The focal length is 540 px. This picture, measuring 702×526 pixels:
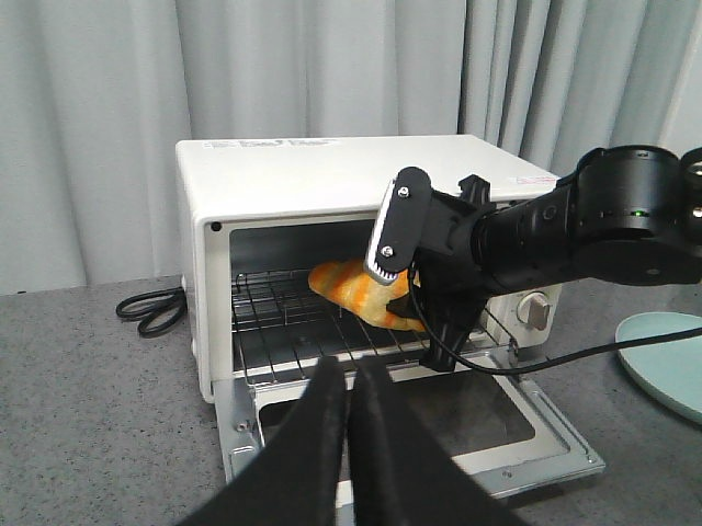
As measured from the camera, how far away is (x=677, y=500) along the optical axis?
444 millimetres

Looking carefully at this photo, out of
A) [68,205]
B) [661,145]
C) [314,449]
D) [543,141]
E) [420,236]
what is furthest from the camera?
[661,145]

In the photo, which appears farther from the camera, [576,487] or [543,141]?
[543,141]

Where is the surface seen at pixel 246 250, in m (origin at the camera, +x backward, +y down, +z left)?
(-0.643, 0.011, 0.125)

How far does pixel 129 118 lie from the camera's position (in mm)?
610

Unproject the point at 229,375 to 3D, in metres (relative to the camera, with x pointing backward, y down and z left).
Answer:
(-0.471, 0.117, 0.106)

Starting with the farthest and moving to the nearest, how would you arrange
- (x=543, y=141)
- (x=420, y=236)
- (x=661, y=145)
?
1. (x=661, y=145)
2. (x=543, y=141)
3. (x=420, y=236)

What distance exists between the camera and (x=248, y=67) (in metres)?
0.633

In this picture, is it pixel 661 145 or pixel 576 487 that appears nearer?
pixel 576 487

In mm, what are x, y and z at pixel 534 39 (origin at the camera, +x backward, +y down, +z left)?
(-748, -276, -251)

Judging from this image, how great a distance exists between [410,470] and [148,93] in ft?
1.977

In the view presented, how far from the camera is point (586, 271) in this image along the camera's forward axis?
29.9 cm

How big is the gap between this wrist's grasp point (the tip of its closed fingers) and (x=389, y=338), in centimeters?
43.5

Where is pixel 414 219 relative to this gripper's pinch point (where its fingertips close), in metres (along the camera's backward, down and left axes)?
(-0.230, -0.047, -0.041)

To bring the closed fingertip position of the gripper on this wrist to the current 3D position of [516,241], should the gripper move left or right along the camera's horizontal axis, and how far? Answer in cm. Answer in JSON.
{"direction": "right", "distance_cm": 10.1}

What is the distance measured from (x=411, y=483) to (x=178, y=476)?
0.418 meters

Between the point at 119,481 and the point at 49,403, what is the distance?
12.1 centimetres

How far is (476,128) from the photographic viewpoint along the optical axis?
766 mm

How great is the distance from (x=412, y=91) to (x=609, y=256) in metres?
0.492

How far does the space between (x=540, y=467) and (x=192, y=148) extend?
0.420 metres

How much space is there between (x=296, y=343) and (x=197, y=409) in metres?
0.106

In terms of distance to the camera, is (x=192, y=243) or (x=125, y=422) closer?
(x=192, y=243)

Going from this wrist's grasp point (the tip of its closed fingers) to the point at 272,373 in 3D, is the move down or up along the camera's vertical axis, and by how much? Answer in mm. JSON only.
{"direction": "down", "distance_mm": 84}

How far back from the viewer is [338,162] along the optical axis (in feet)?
1.741

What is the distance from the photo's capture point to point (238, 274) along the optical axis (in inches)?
25.34

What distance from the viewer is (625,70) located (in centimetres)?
83.5

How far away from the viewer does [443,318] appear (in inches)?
15.49
